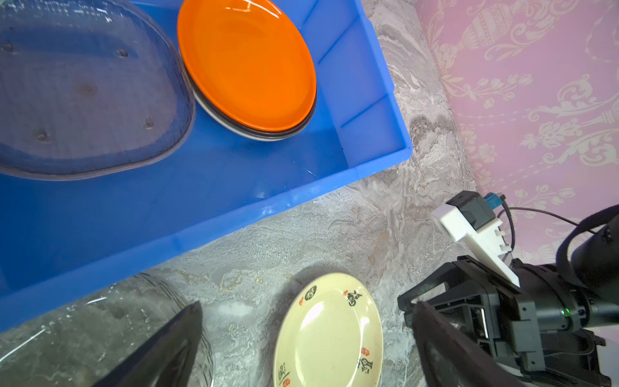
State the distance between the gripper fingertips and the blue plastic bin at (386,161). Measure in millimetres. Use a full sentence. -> Measured from the fingertips, the blue plastic bin at (386,161) is 174 millimetres away.
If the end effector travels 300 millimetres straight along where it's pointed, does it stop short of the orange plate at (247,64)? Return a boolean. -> false
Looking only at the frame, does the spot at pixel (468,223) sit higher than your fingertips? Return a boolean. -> True.
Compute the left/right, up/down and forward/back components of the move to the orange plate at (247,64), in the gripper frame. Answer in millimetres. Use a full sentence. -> The hand-frame displacement from the fingertips to the orange plate at (247,64) is 65 millimetres to the left, 96 millimetres up and 207 millimetres forward.
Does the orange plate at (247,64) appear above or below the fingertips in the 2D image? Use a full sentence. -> In the 2D image, the orange plate at (247,64) is above the fingertips.
